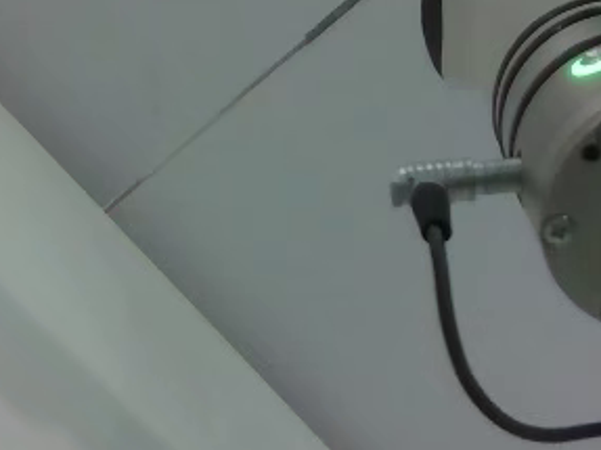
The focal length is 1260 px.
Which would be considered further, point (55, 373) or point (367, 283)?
point (367, 283)

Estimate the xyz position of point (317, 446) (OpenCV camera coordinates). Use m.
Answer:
(0.011, 0.142, 0.811)

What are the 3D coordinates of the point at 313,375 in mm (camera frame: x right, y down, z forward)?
(8, 97, 817)

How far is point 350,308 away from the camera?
803 mm

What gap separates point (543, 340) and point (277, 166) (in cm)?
20.7

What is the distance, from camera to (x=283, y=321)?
0.803 m

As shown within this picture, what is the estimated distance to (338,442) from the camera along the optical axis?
835 mm

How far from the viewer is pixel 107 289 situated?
691 mm

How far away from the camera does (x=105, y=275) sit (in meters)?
0.701

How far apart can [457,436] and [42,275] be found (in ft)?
1.083

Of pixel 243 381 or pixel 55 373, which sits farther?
pixel 243 381

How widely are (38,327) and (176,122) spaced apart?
203mm

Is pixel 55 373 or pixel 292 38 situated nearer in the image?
pixel 55 373

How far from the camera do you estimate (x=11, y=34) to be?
73.2cm

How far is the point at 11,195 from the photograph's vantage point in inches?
26.15

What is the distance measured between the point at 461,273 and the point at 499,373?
75 millimetres

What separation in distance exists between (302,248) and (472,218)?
10.6 centimetres

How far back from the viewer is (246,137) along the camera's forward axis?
0.759 meters

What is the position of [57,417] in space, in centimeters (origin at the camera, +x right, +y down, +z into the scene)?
(-10.5, 8.4, 54.6)

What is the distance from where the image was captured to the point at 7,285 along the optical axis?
59.2 cm

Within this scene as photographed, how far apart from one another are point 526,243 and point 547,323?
0.057 metres
